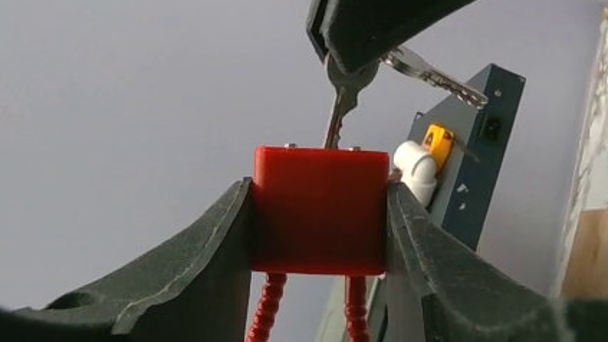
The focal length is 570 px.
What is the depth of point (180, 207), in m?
0.757
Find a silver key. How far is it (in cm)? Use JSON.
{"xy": [404, 61], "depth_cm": 16.2}
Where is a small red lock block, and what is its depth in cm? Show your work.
Location: (321, 199)
Edge pixels: (317, 274), (322, 150)
Size in pixels = sqrt((322 - 317)^2 + (274 - 150)^2) = 124 px
Actual size ≈ 3.0 cm
Depth = focal length * actual size / size in pixels = 570 * 3.0 / 124 = 13.8 cm
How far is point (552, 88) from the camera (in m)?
1.008
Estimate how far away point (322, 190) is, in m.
0.136
